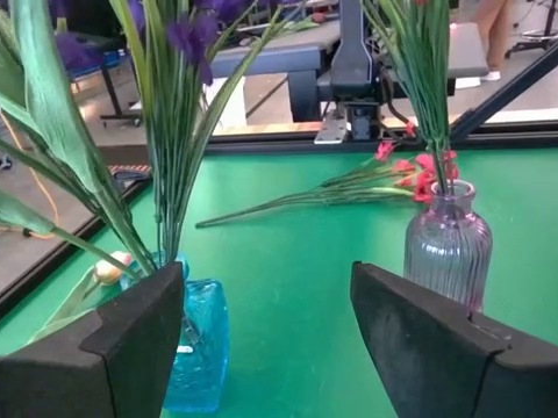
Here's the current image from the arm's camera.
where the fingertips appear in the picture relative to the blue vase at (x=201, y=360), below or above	Above
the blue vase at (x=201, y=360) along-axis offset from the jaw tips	10.3 centimetres
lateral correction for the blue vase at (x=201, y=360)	Left
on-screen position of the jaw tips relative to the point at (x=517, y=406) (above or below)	Above
